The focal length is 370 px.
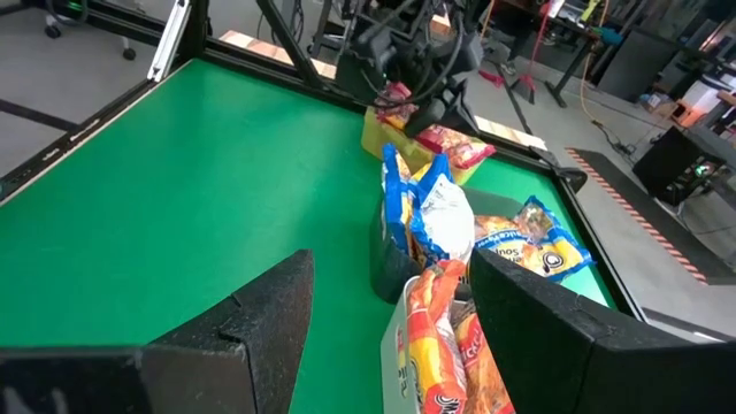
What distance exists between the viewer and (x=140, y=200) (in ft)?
1.292

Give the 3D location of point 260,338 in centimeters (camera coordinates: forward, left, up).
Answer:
(6.5, 1.8, -2.3)

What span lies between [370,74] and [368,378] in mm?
322

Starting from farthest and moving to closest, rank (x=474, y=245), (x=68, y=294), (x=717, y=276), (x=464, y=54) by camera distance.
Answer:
1. (x=717, y=276)
2. (x=464, y=54)
3. (x=474, y=245)
4. (x=68, y=294)

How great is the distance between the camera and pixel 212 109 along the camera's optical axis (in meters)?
0.559

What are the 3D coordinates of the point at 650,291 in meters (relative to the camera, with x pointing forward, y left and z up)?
(2.052, -1.569, -0.473)

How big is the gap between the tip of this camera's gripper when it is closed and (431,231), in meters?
0.243

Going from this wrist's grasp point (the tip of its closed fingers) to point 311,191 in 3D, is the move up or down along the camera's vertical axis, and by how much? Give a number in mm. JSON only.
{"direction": "up", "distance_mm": 37}

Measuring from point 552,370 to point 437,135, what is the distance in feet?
1.621

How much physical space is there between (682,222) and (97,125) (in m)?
3.652

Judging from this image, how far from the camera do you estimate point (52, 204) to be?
1.176 ft

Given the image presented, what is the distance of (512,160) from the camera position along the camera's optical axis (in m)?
0.738

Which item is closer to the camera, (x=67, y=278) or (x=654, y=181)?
(x=67, y=278)

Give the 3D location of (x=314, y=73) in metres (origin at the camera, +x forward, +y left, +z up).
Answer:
(0.678, 0.092, 0.239)

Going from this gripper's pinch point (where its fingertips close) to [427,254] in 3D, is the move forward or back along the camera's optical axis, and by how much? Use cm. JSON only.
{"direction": "forward", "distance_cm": 22.6}

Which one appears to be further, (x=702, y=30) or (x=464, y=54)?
(x=702, y=30)

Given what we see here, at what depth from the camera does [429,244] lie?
0.331 m

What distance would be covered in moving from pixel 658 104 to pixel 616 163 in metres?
2.211

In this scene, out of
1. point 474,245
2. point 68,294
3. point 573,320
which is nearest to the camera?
point 573,320

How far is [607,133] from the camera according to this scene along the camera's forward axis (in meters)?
3.808

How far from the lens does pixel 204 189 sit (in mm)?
435

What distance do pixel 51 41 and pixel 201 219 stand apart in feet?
7.989

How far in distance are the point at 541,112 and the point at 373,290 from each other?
12.818 feet

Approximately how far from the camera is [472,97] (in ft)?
11.297

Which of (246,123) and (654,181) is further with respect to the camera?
(654,181)

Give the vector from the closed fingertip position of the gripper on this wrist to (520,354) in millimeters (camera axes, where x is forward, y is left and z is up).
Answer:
(-29, -23, -14)

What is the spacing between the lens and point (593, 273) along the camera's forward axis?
55.5 cm
